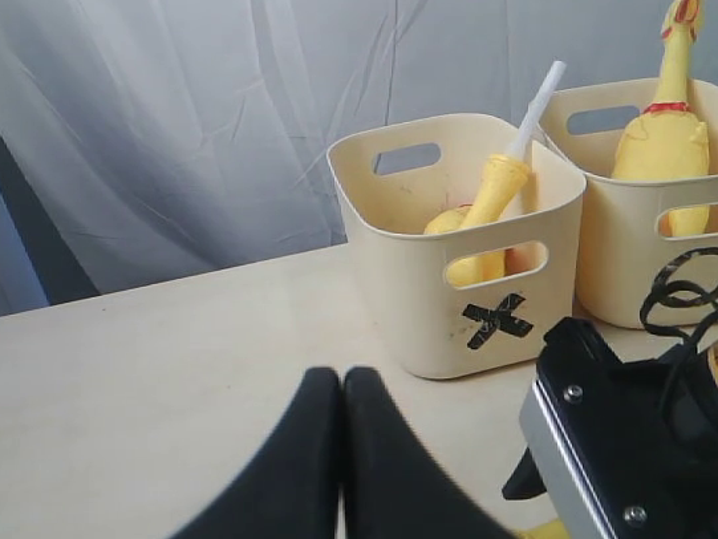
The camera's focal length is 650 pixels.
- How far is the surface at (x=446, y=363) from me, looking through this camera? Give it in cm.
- That's 53.3 centimeters.
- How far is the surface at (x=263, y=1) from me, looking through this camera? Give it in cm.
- That's 77.0 centimeters.
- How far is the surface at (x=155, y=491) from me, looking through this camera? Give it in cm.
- That's 49.0 centimeters.
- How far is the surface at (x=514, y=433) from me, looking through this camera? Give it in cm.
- That's 49.3 centimeters.
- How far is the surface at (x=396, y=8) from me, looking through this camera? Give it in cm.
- That's 79.2 centimeters.
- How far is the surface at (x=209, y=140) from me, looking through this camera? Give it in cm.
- That's 87.1 centimeters.
